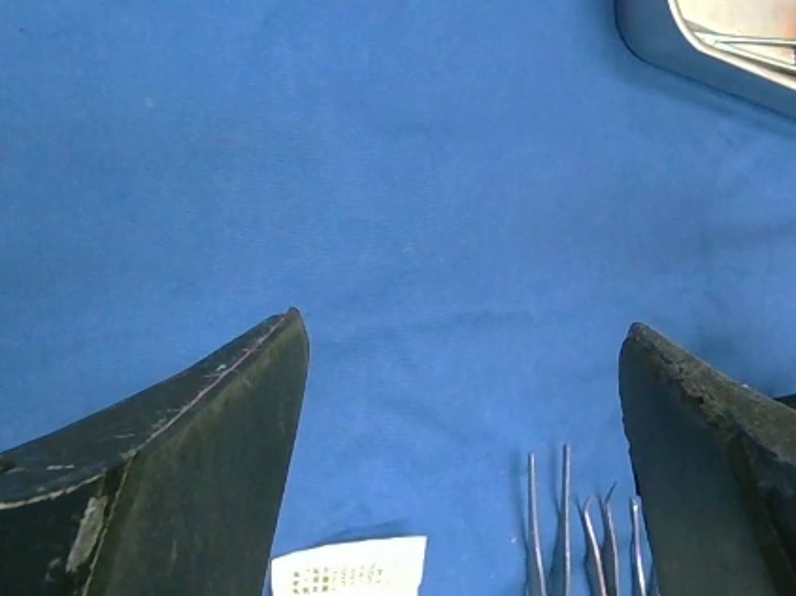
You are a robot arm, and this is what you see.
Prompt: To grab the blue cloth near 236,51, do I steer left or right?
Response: left

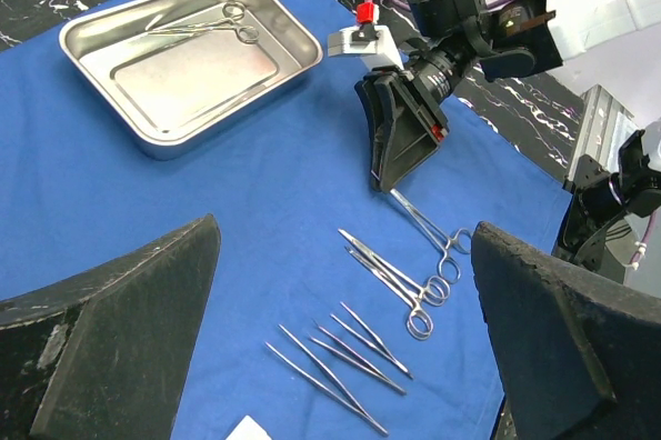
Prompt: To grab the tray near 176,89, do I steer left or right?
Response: left

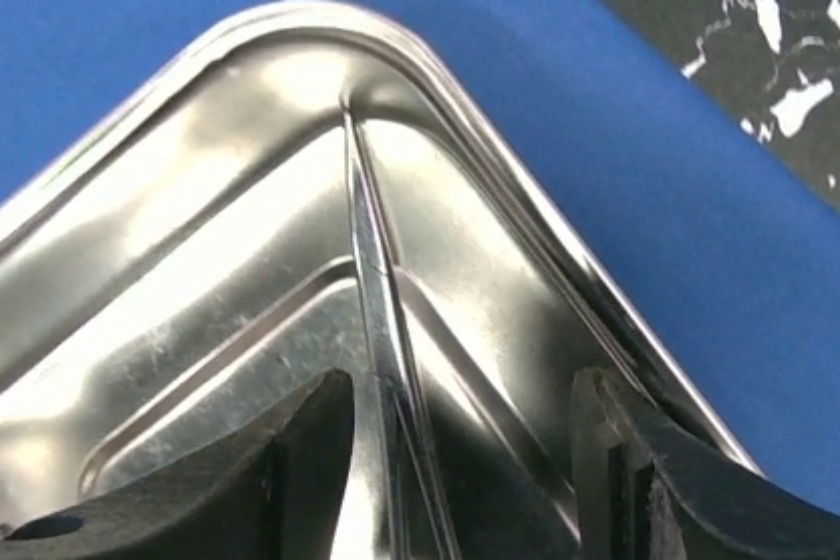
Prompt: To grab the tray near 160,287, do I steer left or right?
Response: left

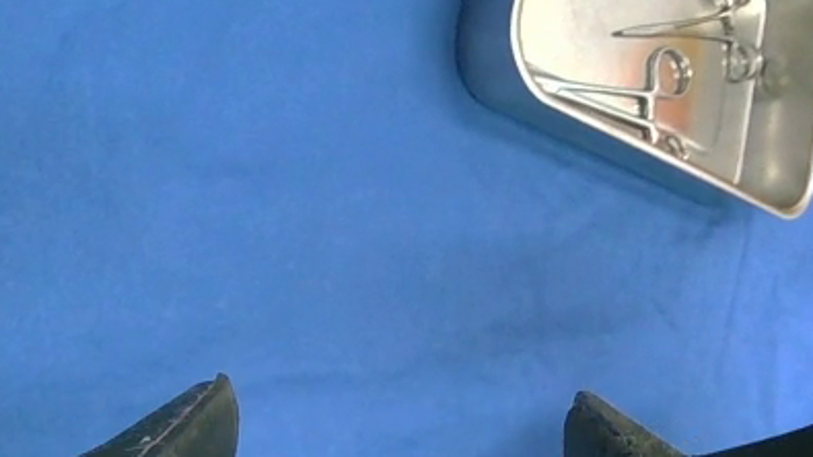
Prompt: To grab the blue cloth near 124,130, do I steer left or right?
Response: left

